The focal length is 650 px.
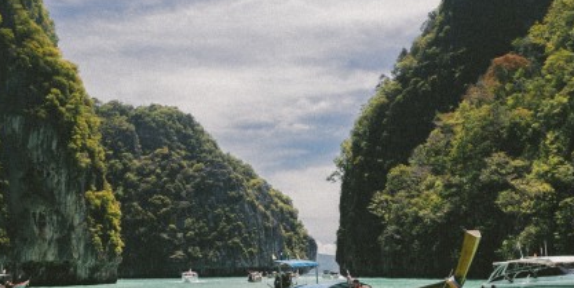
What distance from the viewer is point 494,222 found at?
5755cm

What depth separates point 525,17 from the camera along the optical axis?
3100 inches

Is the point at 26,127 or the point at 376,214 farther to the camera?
the point at 376,214

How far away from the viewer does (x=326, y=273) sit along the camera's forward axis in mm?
64897

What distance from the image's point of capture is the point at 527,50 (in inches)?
2751

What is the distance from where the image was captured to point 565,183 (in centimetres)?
4887

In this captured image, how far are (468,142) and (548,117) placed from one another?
965 centimetres

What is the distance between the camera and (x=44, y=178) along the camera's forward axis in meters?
63.7

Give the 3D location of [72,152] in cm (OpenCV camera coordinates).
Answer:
(-2238, 86, 6696)

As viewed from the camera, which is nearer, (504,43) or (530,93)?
(530,93)

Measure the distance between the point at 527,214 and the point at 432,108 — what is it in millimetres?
31699

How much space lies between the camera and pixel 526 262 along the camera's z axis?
29.1 metres

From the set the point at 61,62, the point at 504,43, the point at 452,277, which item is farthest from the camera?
the point at 504,43

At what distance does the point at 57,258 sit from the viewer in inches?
2587

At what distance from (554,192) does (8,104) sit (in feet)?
158

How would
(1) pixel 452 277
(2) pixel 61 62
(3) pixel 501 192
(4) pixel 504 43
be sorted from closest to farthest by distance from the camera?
(1) pixel 452 277 < (3) pixel 501 192 < (2) pixel 61 62 < (4) pixel 504 43

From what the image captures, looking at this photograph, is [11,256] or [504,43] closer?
[11,256]

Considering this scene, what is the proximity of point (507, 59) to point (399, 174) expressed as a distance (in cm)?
1662

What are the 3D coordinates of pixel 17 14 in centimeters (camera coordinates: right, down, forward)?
(-2699, -1293, 6385)

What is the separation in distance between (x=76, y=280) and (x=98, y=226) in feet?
21.2

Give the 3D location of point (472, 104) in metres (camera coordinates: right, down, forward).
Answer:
(19.63, -4.25, 70.57)

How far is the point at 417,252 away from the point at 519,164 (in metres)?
15.3

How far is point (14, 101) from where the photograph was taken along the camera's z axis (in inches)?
2426
